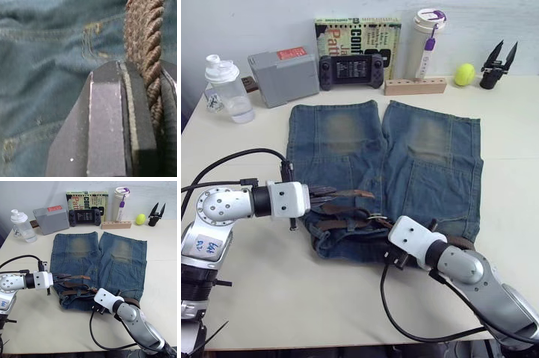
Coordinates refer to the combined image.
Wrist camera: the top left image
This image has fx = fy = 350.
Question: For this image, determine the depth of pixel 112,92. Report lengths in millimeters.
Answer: about 72 mm

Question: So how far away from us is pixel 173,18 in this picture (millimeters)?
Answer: about 219 mm

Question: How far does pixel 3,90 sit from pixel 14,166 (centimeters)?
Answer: about 7.4 cm

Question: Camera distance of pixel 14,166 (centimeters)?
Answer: about 26.7 cm

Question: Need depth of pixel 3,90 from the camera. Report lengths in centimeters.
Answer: about 31.2 cm

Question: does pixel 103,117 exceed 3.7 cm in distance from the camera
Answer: yep

